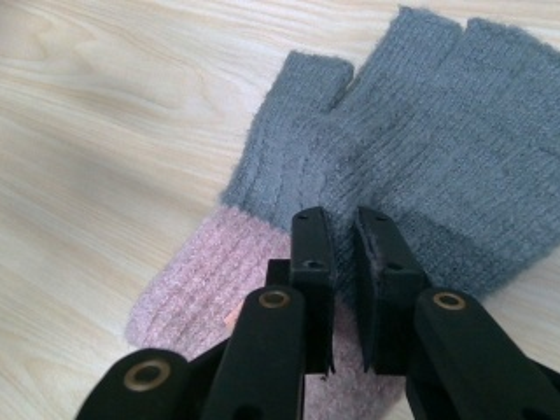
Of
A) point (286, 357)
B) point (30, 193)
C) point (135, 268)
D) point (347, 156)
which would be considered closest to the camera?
point (286, 357)

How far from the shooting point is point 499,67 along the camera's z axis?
0.102 m

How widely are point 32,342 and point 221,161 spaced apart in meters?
0.146

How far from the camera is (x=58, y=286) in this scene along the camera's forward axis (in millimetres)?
219

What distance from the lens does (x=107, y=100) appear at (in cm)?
23.7

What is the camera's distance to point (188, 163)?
209 mm

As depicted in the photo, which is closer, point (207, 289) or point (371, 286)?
point (371, 286)

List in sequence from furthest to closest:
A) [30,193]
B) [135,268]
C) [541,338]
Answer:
1. [30,193]
2. [135,268]
3. [541,338]

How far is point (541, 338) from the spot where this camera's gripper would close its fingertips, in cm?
10.1

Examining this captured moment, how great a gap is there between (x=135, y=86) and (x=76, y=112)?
0.044 metres

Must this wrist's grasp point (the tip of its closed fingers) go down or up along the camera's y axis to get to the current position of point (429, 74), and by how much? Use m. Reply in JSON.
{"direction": "up", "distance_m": 0.047}

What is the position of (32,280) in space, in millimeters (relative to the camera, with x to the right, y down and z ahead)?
(-143, 41, 226)

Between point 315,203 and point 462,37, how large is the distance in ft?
0.222

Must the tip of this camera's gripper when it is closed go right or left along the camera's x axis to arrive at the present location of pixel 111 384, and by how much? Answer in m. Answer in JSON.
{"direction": "left", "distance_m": 0.036}

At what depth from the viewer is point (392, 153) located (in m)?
0.103

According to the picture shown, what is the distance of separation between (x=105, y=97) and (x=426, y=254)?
21.8 centimetres

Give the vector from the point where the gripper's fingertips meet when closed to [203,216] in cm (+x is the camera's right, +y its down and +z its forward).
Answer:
(-5.4, -0.3, 8.7)

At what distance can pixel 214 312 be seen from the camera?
0.102 metres

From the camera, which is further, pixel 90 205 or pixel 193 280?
pixel 90 205

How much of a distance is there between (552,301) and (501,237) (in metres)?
0.077

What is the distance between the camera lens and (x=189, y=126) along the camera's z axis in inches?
8.41

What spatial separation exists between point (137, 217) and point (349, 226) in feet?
0.490

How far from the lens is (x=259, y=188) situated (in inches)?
4.37

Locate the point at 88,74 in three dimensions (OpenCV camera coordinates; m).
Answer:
(-0.121, -0.086, 0.247)

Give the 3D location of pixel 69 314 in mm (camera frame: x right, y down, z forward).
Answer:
(-115, 57, 213)

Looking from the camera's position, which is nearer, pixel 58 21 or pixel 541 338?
pixel 541 338

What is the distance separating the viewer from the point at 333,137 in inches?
4.15
